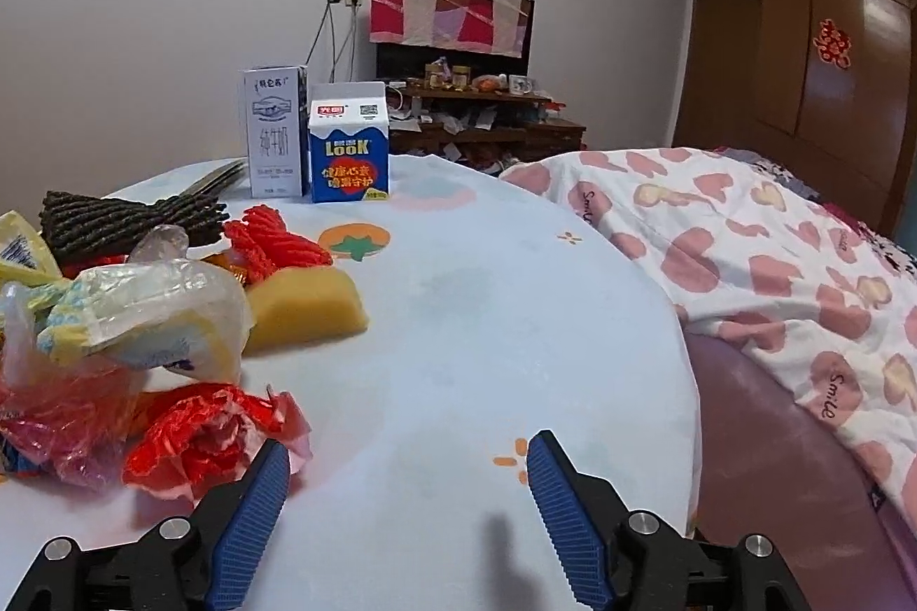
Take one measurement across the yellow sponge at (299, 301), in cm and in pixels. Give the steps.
True size ~ 3.9 cm
Edges: (293, 268), (307, 342)
Size in the image = sqrt((307 - 293)**2 + (342 - 268)**2) = 75 px
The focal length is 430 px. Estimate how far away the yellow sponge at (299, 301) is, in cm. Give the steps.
Depth = focal length * true size / size in the image = 430 * 3.9 / 75 = 22.4 cm
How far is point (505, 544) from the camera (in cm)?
13.0
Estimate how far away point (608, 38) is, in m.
2.350
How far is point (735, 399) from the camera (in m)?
0.495
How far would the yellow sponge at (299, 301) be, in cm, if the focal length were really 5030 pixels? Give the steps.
Depth = focal length * true size / size in the image = 5030 * 3.9 / 75 = 261.6 cm
